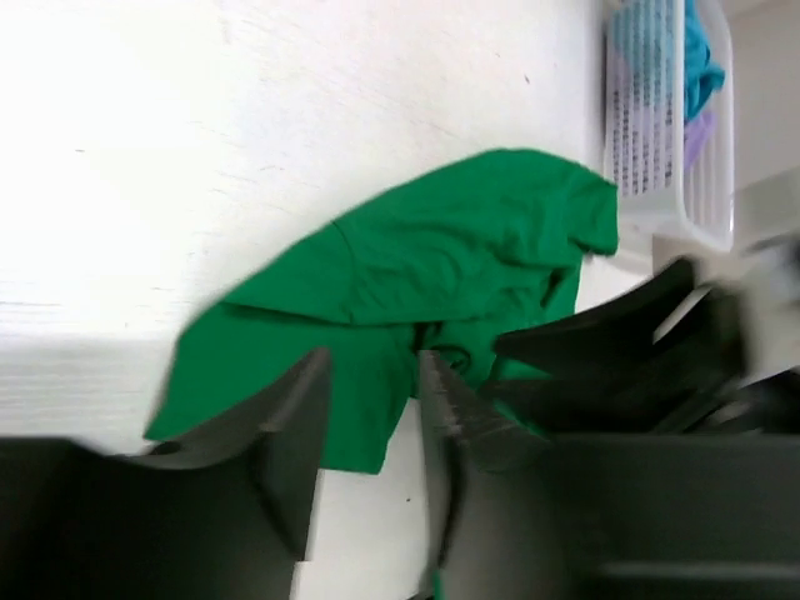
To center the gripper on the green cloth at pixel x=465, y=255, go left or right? right
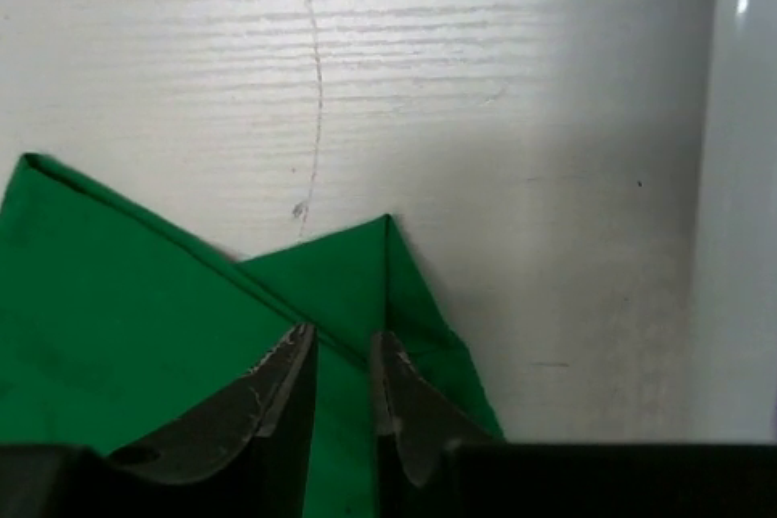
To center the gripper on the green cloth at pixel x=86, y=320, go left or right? left
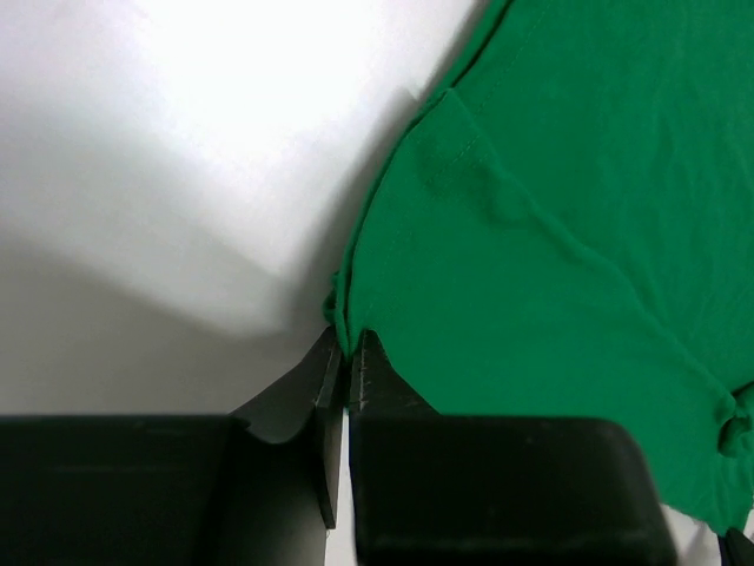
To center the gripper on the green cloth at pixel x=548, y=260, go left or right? right
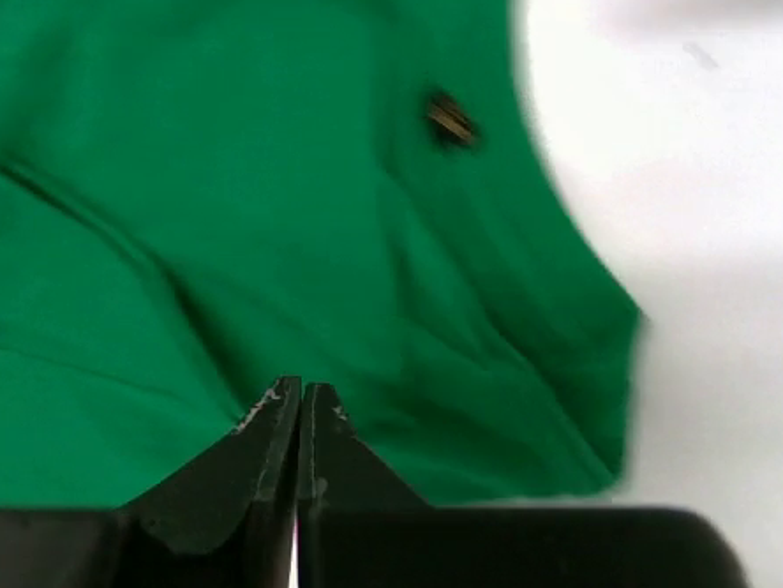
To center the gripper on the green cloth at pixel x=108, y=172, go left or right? left
